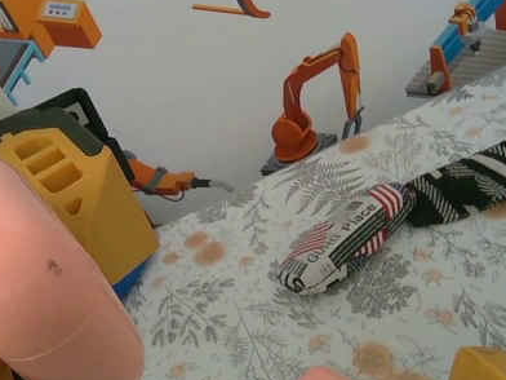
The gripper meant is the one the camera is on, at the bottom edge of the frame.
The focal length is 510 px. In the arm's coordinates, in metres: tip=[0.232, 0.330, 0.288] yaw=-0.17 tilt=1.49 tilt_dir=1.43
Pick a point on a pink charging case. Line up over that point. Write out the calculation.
Pink charging case: at (39, 300)
Spot straight below the gripper: below the picture
Gap right in the picture ≈ -0.022 m
Gap up in the picture ≈ -0.003 m
Picture right, in the arm's axes = (cos(yaw), sin(yaw)) = (cos(-0.17), sin(-0.17)) = (0.986, -0.169)
Picture up, in the arm's axes = (-sin(yaw), cos(yaw)) = (0.169, 0.986)
Move = gap right × picture right + gap up × picture up = -0.022 × (0.986, -0.169) + (-0.003) × (0.169, 0.986) = (-0.022, 0.001) m
Goal = tip + move = (0.232, 0.330) + (-0.022, 0.001) = (0.210, 0.331) m
Distance to move = √((-0.022)² + 0.001²) = 0.022 m
Already lined up (within 0.02 m)? 0.022 ≥ 0.02, so no
